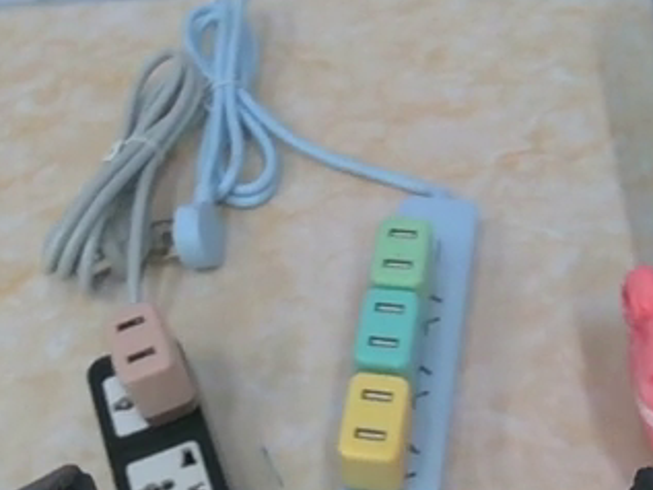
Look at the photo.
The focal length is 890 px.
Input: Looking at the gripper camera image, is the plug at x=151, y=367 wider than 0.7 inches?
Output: Yes.
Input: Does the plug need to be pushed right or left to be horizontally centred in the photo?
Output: Right.
